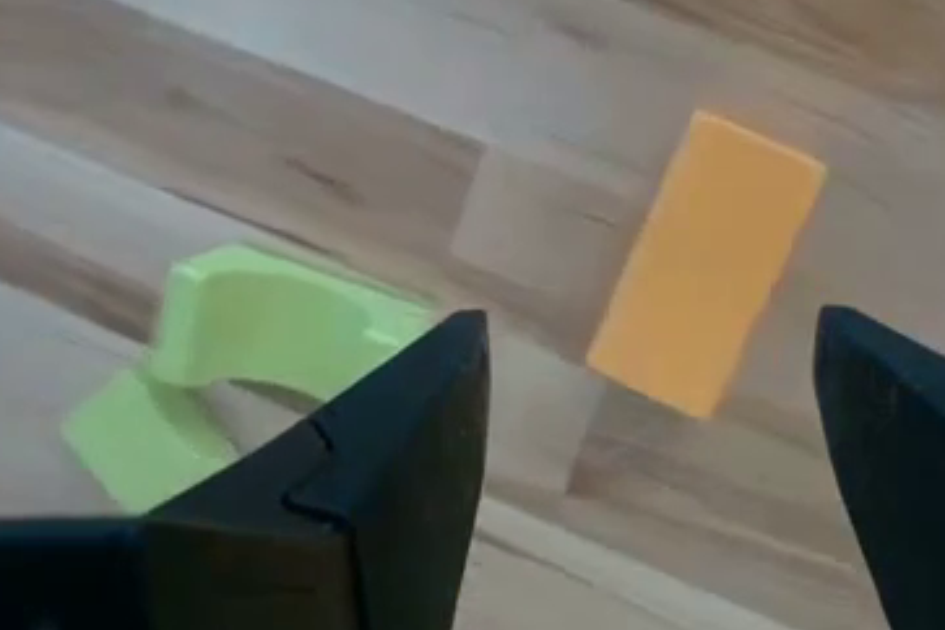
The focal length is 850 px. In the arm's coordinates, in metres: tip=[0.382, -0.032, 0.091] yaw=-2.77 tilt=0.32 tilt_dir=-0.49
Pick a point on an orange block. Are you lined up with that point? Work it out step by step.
Orange block: at (740, 183)
Going straight down, the gripper lands at: (706, 252)
Gap right in the image ≈ 0.007 m
Gap up in the image ≈ 0.015 m
Image right, in the arm's axes = (cos(yaw), sin(yaw)) = (cos(-2.77), sin(-2.77)) = (-0.932, -0.363)
Image up, in the arm's axes = (-sin(yaw), cos(yaw)) = (0.363, -0.932)
Move = gap right · image right + gap up · image up = 0.007 · (-0.932, -0.363) + 0.015 · (0.363, -0.932) = (-0.001, -0.017) m
New position = tip + move = (0.382, -0.032) + (-0.001, -0.017) = (0.381, -0.049) m
Distance to move = √((-0.001)² + (-0.017)²) = 0.017 m
Lined up (within 0.02 m)? 0.017 < 0.02, so yes
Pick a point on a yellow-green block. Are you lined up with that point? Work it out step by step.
Yellow-green block: at (144, 436)
Going straight down, the gripper lands at: (706, 252)
Gap right in the image ≈ -0.146 m
Gap up in the image ≈ -0.056 m
Image right, in the arm's axes = (cos(yaw), sin(yaw)) = (cos(-2.77), sin(-2.77)) = (-0.932, -0.363)
Image up, in the arm's axes = (-sin(yaw), cos(yaw)) = (0.363, -0.932)
Move = gap right · image right + gap up · image up = -0.146 · (-0.932, -0.363) + (-0.056) · (0.363, -0.932) = (0.116, 0.105) m
New position = tip + move = (0.382, -0.032) + (0.116, 0.105) = (0.498, 0.073) m
Distance to move = √(0.116² + 0.105²) = 0.156 m
Lined up (within 0.02 m)? 0.156 ≥ 0.02, so no
